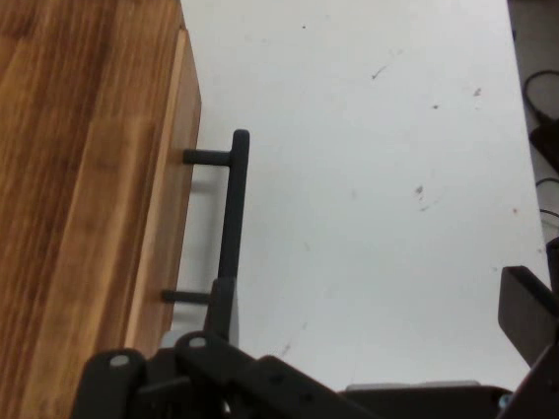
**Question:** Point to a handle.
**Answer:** (234,214)

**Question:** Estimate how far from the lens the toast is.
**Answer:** Toast not visible

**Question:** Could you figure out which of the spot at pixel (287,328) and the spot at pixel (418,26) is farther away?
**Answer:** The spot at pixel (418,26)

